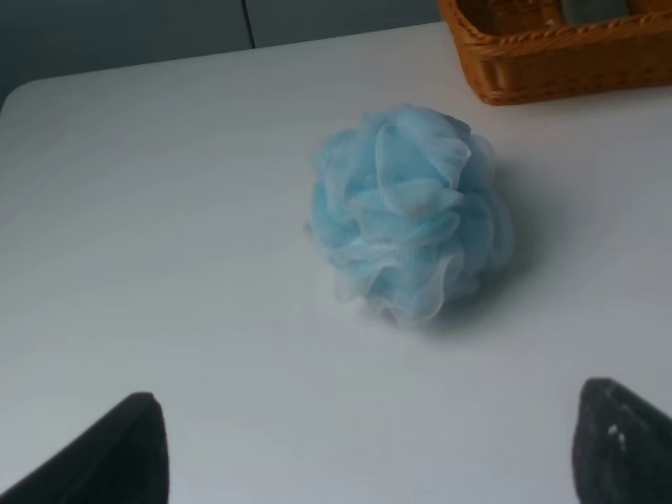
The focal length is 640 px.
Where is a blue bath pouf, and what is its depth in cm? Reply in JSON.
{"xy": [410, 219], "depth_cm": 39.4}
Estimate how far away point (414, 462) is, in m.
0.390
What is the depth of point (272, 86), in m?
0.647
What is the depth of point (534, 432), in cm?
39.6
